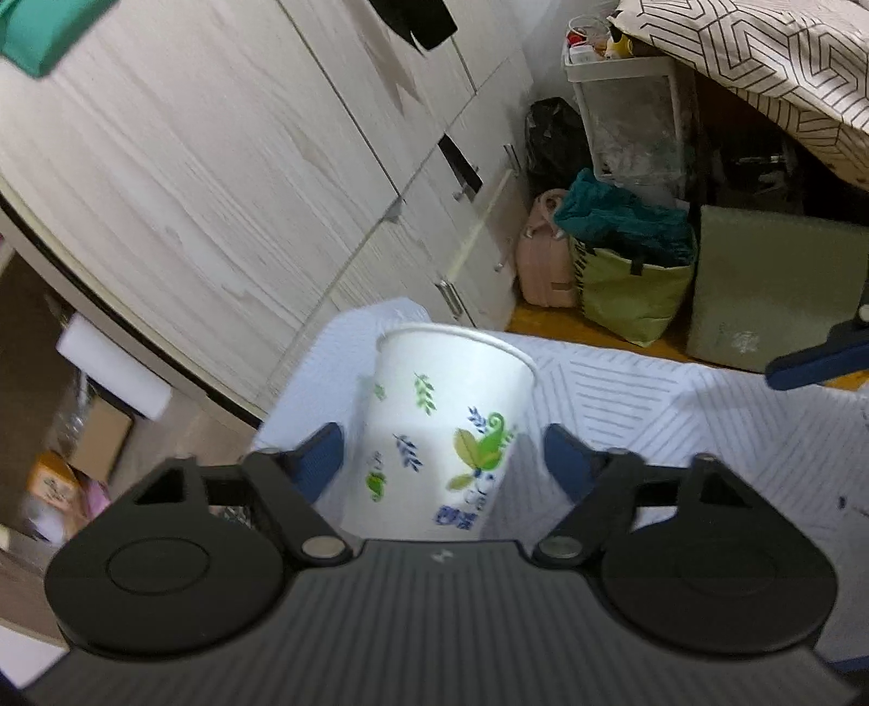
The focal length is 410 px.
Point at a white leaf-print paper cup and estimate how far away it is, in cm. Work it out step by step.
Location: (451, 393)
Edges: (364, 421), (509, 455)
Apparent size = √((509 - 364)² + (455 - 421)²) = 149 px
Physical size ≈ 5.1 cm
Depth = focal length × physical size / apparent size = 410 × 5.1 / 149 = 14.0 cm
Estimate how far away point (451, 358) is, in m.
0.131
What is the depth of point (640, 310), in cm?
80.2
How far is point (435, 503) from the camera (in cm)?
12.1
